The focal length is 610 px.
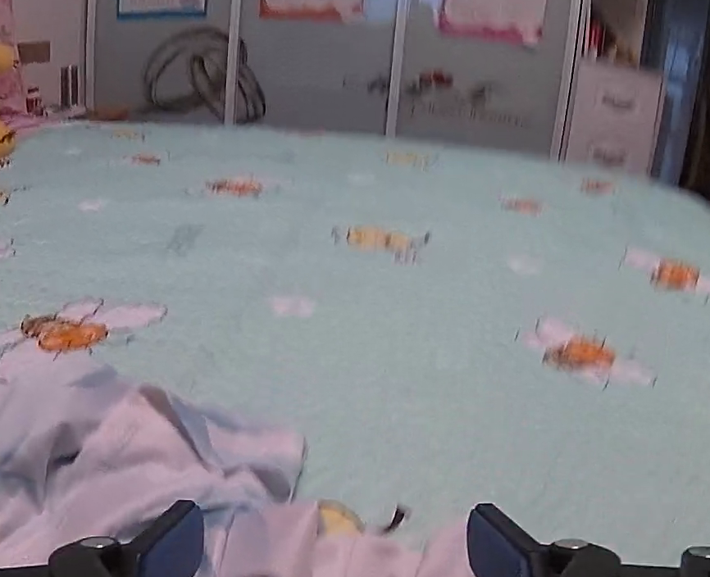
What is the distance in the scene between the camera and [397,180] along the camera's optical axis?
1.18 m

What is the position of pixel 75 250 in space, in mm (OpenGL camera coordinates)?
(-371, 59, -755)

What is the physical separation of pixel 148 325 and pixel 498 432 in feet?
1.13

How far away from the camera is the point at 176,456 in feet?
1.04

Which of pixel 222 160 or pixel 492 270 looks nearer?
pixel 492 270

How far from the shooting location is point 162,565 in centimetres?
10.0

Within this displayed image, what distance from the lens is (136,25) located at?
2.34 metres

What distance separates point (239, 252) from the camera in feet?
2.54

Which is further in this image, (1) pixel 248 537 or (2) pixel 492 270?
(2) pixel 492 270

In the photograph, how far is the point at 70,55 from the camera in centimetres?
228.4

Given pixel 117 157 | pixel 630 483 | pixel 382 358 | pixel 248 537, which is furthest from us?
pixel 117 157

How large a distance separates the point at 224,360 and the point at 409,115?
6.688ft

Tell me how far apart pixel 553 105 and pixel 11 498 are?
2.40m

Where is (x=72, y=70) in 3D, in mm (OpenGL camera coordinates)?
(-1070, 874, -2079)

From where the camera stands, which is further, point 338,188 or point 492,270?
point 338,188

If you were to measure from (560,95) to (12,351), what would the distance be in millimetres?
2249

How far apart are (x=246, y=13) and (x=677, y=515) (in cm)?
241.6

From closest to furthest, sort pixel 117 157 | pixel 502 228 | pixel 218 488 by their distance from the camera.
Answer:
pixel 218 488
pixel 502 228
pixel 117 157

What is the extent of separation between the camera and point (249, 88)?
243.0 centimetres

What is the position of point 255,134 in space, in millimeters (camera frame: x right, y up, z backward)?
(-253, 401, -1534)

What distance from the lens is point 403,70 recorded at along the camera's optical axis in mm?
2320

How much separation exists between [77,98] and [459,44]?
4.861ft

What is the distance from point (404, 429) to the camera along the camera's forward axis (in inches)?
18.06
